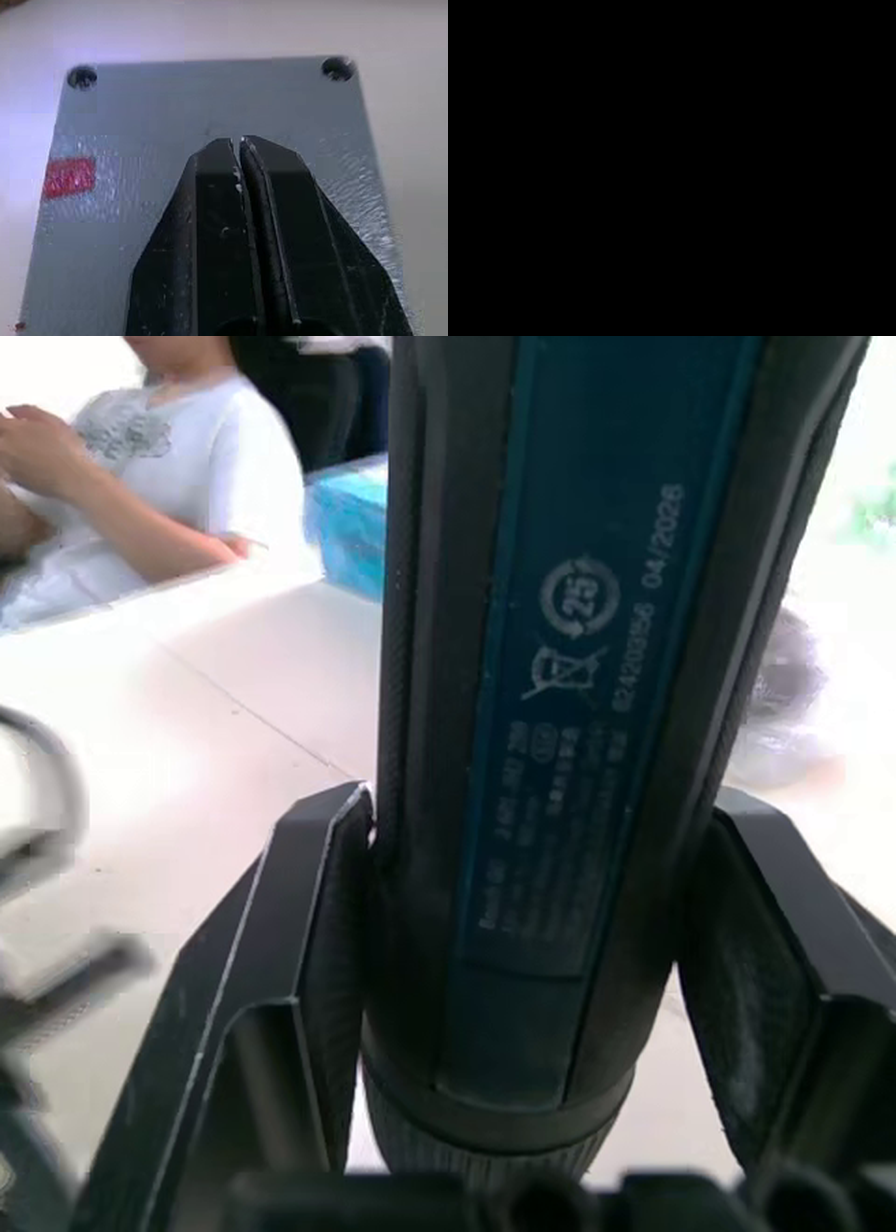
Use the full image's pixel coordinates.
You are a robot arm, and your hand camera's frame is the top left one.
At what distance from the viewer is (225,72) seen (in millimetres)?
125

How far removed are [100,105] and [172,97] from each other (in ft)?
0.06

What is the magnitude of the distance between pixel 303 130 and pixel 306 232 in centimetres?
5.0

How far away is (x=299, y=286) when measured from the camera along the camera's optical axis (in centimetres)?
6.4

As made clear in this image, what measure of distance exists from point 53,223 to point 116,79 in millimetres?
40

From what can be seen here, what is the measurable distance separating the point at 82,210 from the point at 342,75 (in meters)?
0.07

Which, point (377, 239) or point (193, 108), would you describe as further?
point (193, 108)

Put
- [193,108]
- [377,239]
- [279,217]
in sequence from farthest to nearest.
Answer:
1. [193,108]
2. [377,239]
3. [279,217]

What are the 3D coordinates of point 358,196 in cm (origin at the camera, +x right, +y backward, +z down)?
(2.6, -10.7, 0.5)

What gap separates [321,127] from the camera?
11.8cm

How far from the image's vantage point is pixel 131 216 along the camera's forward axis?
11.2 centimetres

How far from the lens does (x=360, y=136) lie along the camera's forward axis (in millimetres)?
117

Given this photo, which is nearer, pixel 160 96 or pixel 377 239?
pixel 377 239

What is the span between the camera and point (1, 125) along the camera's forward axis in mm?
193

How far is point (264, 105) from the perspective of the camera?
12.0 centimetres

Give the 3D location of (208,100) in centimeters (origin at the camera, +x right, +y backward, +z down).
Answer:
(-0.4, -12.1, -1.5)

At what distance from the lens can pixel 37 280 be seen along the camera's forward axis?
0.342ft
